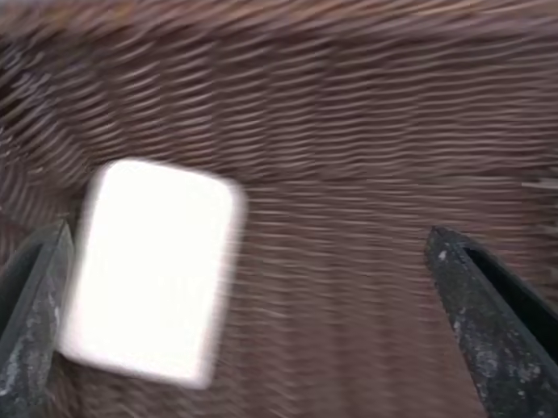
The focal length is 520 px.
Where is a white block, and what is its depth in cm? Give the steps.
Pixel: (163, 219)
Endpoints: (131, 374), (172, 167)
Size in pixels = √((172 - 131)² + (374 - 167)²) = 211 px
Physical size ≈ 10.5 cm
Depth = focal length × physical size / size in pixels = 520 × 10.5 / 211 = 25.9 cm
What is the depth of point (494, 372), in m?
0.10
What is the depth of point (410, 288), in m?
0.26
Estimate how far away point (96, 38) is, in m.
0.18
